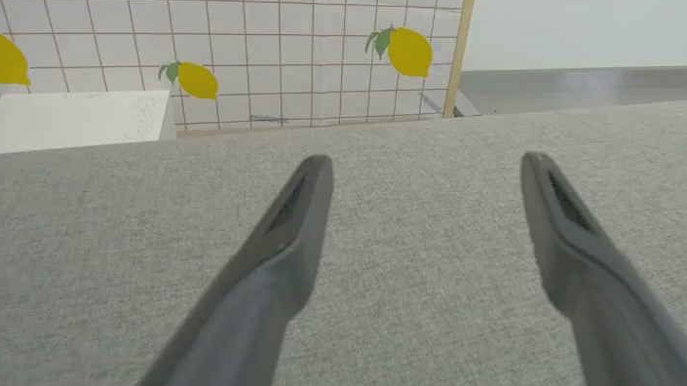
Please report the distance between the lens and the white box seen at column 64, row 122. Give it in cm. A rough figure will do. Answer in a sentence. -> It's about 67 cm away.
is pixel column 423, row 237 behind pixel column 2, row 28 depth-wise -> no
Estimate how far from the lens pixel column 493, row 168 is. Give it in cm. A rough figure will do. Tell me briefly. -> 25 cm, roughly.
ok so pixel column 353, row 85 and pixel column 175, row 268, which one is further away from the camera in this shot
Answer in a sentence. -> It would be pixel column 353, row 85.
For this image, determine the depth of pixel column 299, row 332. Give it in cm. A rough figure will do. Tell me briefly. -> Looks like 17 cm.
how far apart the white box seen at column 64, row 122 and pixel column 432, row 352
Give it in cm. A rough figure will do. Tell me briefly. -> Approximately 67 cm.
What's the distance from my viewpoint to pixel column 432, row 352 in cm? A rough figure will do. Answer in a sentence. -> It's roughly 16 cm from the lens.
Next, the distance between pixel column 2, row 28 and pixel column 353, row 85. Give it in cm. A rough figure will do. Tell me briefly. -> 49 cm or so.
